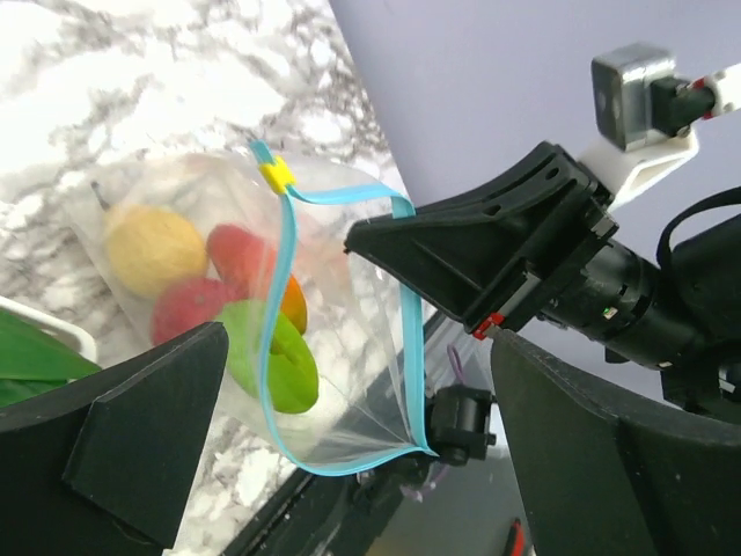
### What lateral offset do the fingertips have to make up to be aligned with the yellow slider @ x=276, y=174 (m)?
Left 0.035 m

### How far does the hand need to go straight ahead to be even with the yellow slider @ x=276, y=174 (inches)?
3.1 in

